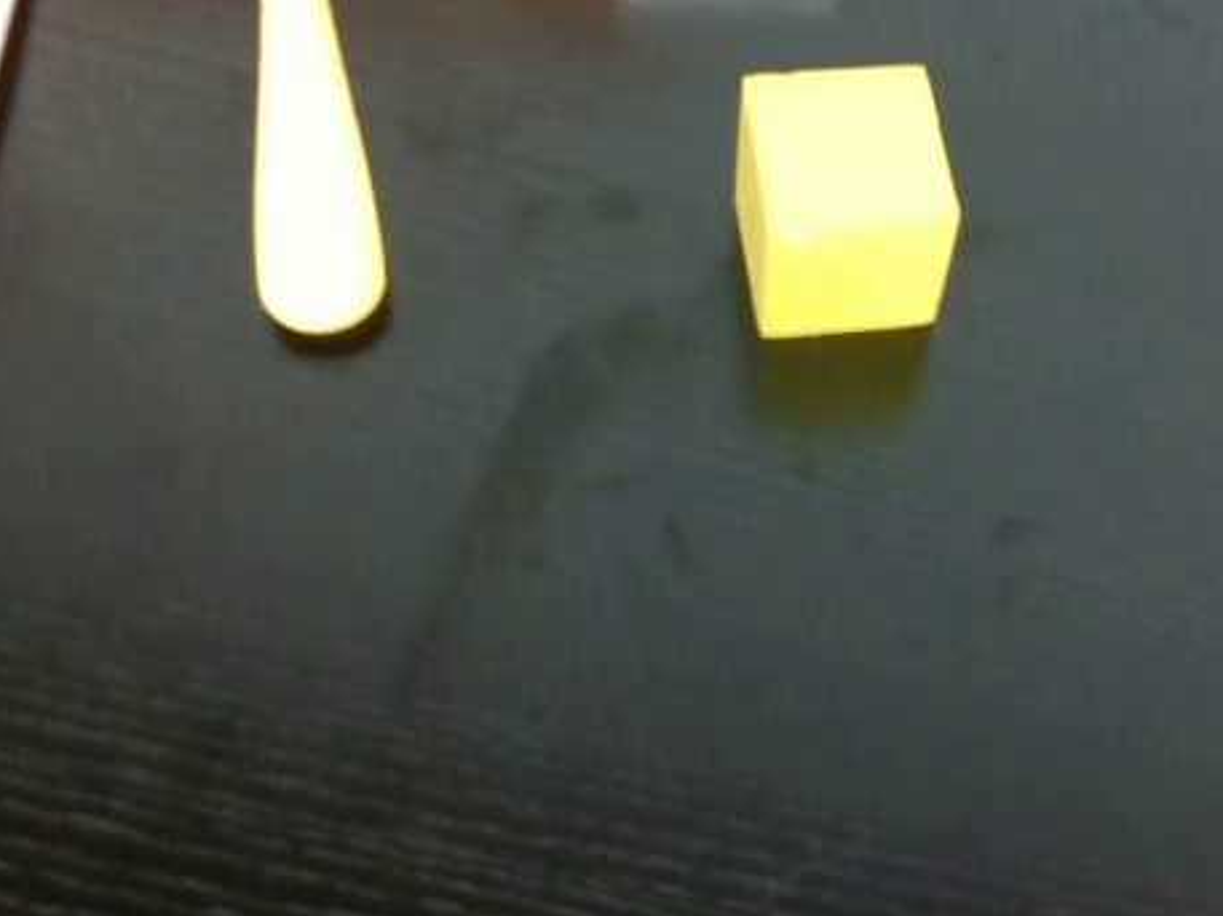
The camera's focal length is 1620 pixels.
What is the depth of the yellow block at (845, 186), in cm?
31.1
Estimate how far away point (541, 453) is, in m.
0.30
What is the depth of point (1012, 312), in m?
0.33
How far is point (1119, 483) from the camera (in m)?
0.31
